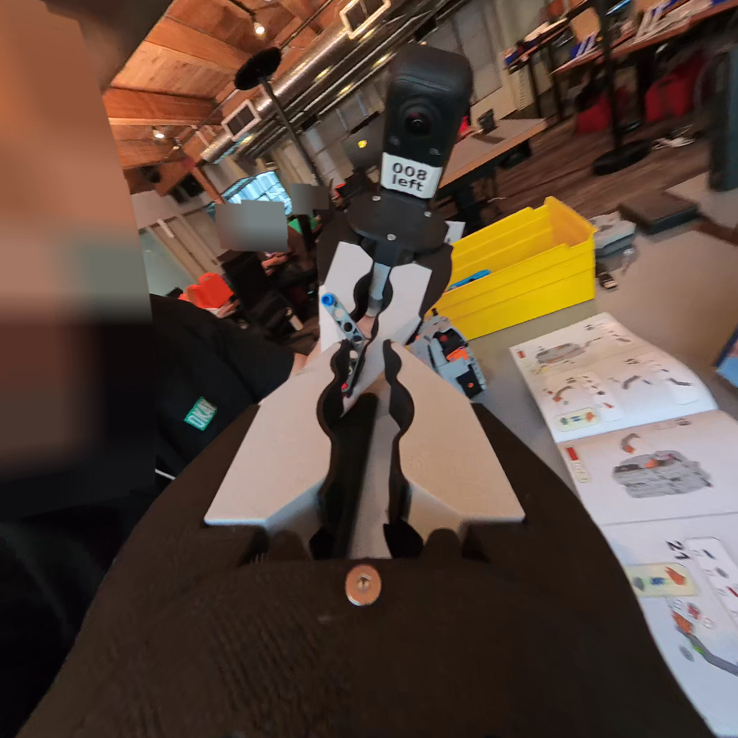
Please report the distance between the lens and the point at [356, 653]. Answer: 43 mm.
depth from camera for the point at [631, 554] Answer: 218 mm.
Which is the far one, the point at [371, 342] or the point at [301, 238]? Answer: The point at [301, 238].
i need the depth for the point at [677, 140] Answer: 2228 mm.
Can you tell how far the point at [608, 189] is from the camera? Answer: 2269 mm.
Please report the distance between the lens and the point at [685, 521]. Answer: 216 mm.
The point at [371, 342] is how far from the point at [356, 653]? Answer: 140 mm.
